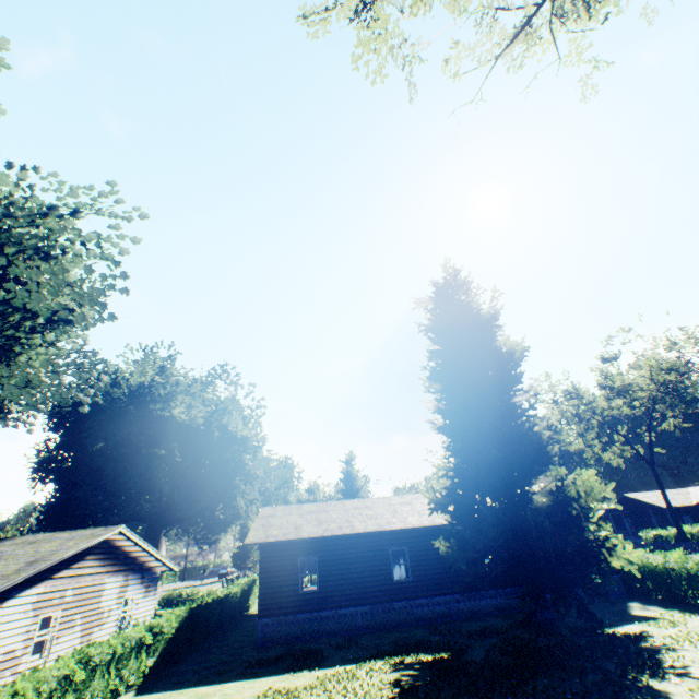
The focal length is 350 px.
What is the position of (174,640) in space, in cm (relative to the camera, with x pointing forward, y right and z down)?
(1612, -809, 1343)

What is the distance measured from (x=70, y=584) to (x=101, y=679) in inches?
222

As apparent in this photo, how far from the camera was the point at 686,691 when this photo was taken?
8.84m

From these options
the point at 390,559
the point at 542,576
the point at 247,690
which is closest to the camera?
the point at 247,690

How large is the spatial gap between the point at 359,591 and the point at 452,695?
30.8ft

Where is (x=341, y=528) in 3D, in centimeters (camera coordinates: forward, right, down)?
(1938, -45, 990)

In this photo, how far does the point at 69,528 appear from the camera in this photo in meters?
30.1

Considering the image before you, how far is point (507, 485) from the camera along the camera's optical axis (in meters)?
17.3

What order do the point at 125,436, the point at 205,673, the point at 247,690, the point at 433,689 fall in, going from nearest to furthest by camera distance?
the point at 433,689
the point at 247,690
the point at 205,673
the point at 125,436

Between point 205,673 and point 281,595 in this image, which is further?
point 281,595

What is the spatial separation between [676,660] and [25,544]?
1011 inches

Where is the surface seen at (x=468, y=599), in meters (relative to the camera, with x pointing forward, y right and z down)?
(18.81, 6.38, 13.43)

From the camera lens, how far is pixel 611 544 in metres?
15.2

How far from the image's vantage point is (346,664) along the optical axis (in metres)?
13.3

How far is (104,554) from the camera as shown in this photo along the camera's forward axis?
17.1 m

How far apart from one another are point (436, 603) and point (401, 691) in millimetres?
9255

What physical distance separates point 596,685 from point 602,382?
125 feet

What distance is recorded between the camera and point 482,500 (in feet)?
57.4

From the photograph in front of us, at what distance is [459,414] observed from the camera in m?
18.9

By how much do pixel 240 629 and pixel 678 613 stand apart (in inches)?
895

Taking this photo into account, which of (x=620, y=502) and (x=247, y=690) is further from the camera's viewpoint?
(x=620, y=502)

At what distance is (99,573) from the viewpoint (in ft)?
54.7

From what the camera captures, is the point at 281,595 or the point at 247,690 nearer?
the point at 247,690
